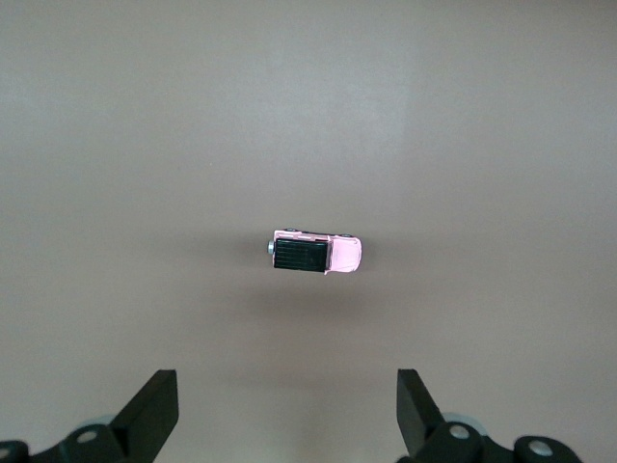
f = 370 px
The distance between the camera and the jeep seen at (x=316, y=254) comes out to 46.0 cm.
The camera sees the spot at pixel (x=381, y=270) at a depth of 56.2 cm.
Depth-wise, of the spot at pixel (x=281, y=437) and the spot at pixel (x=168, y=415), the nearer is the spot at pixel (x=168, y=415).
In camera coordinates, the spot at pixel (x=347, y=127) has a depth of 52.1 cm.
